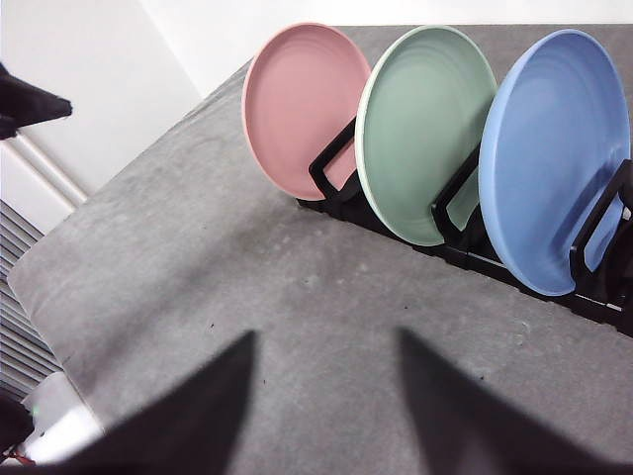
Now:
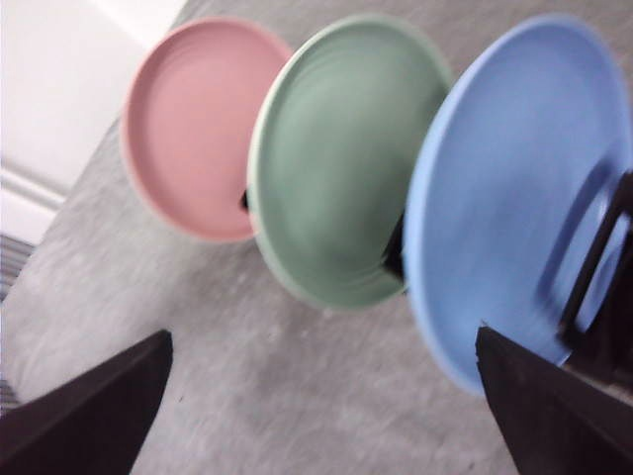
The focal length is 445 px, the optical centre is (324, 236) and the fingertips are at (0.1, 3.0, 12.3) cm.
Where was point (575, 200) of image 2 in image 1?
[585, 188]
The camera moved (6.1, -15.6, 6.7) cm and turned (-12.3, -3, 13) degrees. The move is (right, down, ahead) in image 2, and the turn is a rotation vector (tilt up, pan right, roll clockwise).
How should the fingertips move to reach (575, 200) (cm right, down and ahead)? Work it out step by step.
In image 1: (585, 188)
Lens distortion: small
With the camera's turn undone = (585, 188) rotated by (12.3, 3, -13) degrees = (605, 17)
Disparity in y = 17 - 200 = -183 px
Pixels from centre = 17 - 236 = -219 px
Depth = (focal length * move down - pixels from centre * move ahead) / disparity = (445 * (-15.6) - (-219) * 6.7) / (-183) = (-6942 - (-1467.3)) / (-183) = -5474.7 / (-183) = 29.9 cm
Right of the camera: about 16.7 cm
Down from the camera: about -2.4 cm
From the fingertips = (right, down, depth) - fingertips = (16.7, -2.4, 29.9) - (0.1, 3.0, 12.3) = (16.6, -5.4, 17.6) cm
Between the fingers? no
